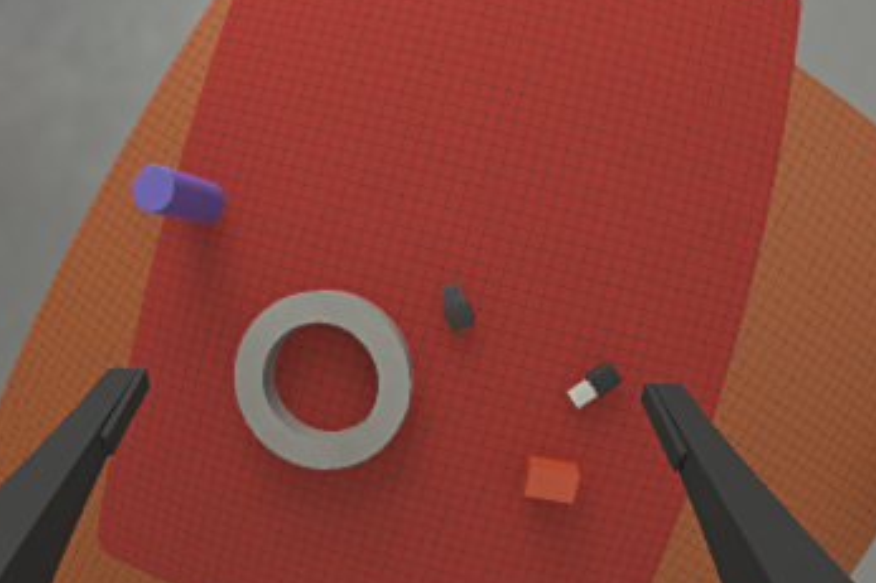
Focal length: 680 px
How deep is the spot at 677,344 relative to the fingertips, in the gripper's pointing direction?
24.4 centimetres
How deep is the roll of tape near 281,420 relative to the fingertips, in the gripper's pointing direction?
23.2 centimetres
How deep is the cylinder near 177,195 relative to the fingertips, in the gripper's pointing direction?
24.8 centimetres
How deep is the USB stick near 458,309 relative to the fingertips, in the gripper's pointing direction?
26.1 centimetres
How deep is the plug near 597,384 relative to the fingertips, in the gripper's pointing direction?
22.9 centimetres
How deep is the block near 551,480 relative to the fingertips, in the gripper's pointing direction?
19.6 centimetres
